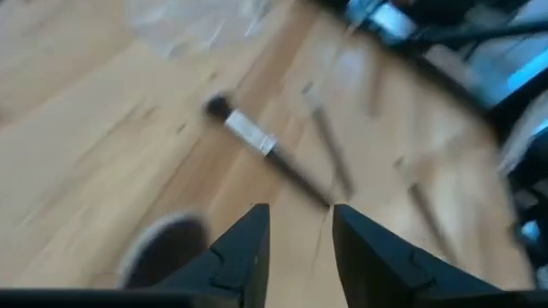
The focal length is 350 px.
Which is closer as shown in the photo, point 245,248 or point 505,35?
point 245,248

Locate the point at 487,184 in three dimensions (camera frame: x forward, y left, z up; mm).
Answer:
(500, -308, -43)

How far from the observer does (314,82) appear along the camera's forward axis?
429mm

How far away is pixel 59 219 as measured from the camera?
0.201 meters

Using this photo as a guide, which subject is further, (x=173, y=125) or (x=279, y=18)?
(x=279, y=18)

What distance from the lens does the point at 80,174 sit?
0.728 feet

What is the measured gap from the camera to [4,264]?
0.175 metres

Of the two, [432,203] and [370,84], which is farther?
[370,84]

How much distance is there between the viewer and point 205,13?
40.1cm

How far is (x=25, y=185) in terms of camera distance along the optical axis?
20.2cm

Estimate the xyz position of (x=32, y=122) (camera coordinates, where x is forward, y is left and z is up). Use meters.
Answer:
(0.227, 0.159, 0.021)

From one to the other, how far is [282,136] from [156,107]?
11.9 cm

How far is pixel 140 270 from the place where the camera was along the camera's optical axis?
0.204 m

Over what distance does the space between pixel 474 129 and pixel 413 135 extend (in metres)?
0.203

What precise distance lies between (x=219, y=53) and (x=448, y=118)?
40.3 cm

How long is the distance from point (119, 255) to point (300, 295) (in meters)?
0.126

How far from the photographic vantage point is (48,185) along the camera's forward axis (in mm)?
208
